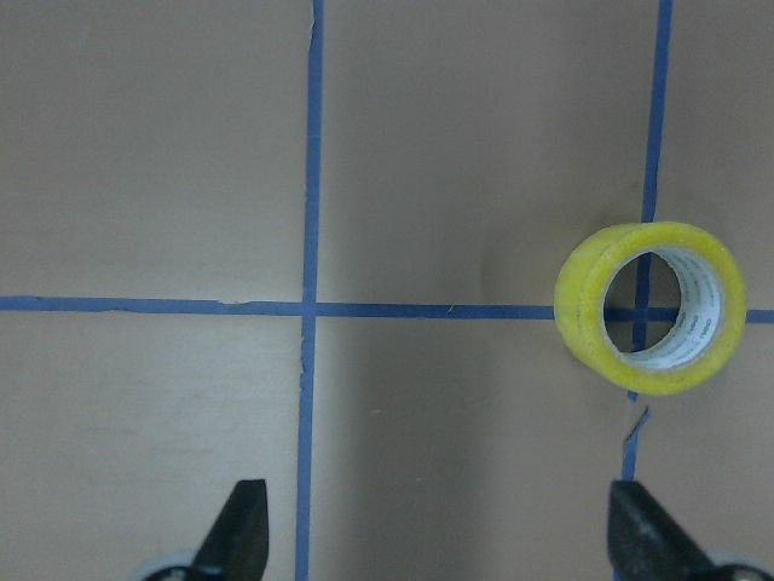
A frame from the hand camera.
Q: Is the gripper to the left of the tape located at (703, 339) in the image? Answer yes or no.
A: Yes.
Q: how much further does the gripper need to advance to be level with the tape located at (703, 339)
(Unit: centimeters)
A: Approx. 18.4 cm.
